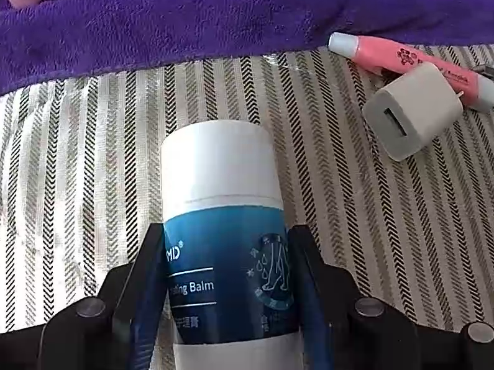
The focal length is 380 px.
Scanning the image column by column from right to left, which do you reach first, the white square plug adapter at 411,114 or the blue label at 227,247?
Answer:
the white square plug adapter
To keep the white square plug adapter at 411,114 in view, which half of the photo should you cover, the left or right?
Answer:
left
